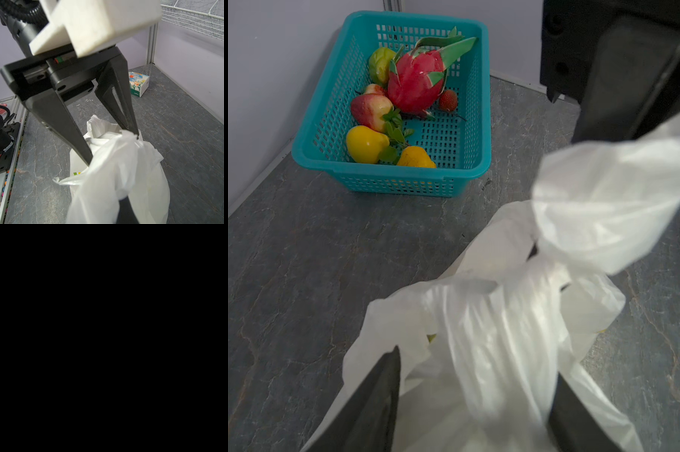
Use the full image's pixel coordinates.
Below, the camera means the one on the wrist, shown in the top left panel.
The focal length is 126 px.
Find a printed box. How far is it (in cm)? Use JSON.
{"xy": [138, 83], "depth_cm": 54.8}
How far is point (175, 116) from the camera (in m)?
0.479
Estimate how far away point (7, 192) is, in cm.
36.8
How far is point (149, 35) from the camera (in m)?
0.699
